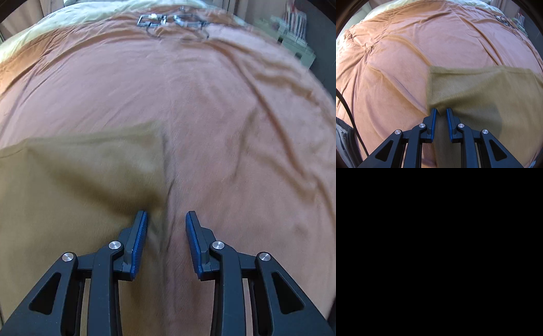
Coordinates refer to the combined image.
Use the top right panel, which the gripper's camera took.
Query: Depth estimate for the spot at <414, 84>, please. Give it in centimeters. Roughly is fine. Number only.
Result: 14
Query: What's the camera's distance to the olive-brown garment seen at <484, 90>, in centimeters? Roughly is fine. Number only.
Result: 13
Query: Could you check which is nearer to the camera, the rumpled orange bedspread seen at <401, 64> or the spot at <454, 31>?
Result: rumpled orange bedspread seen at <401, 64>
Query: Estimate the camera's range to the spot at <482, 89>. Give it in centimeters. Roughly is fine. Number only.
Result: 13
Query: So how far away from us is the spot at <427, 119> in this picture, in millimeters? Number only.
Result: 91
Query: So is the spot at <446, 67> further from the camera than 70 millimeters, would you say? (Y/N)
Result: Y
